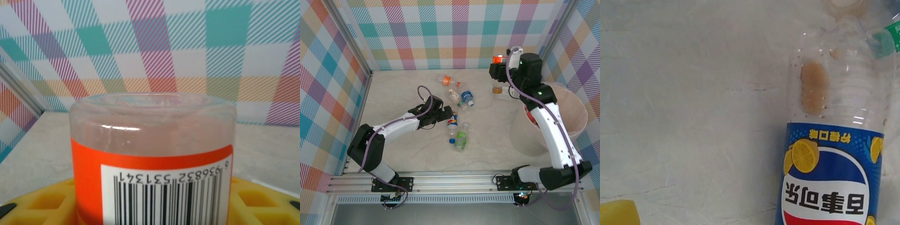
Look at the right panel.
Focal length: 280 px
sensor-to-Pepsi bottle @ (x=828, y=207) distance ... 0.135 meters.
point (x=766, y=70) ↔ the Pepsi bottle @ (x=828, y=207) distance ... 0.096 meters.
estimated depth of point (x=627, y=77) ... 0.161 meters.
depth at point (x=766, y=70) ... 0.188 meters.
